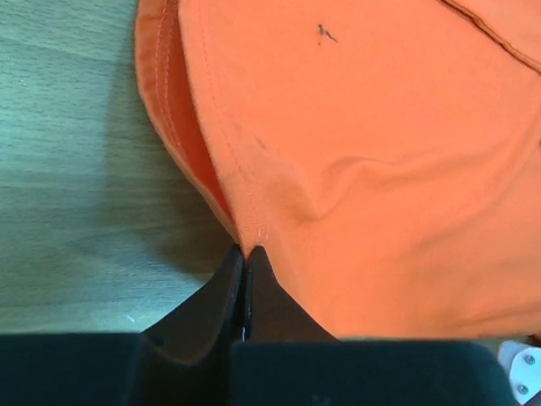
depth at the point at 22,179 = 0.18m.
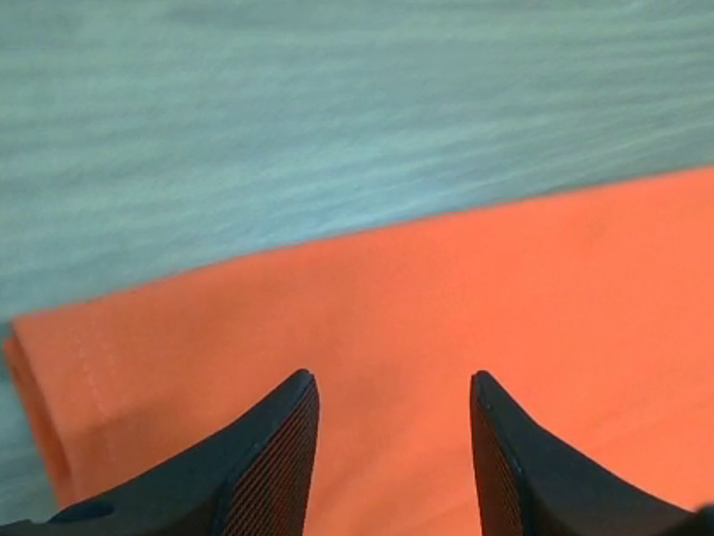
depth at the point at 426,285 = 0.24m.
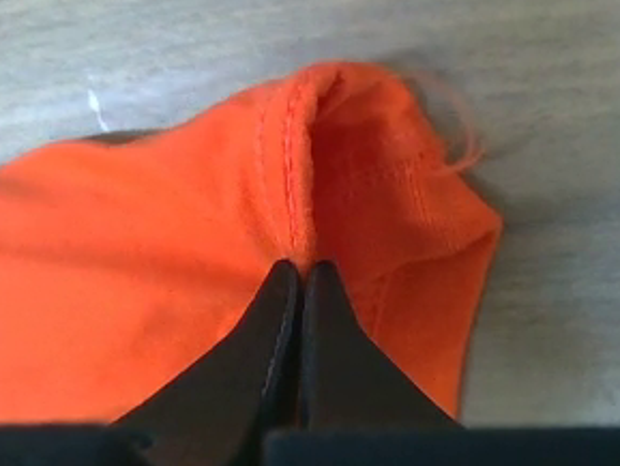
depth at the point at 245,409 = 0.09m.
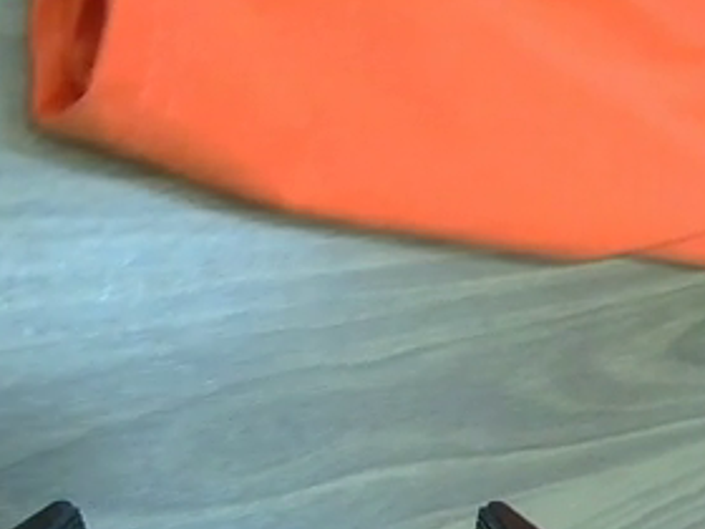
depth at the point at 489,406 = 0.25m.
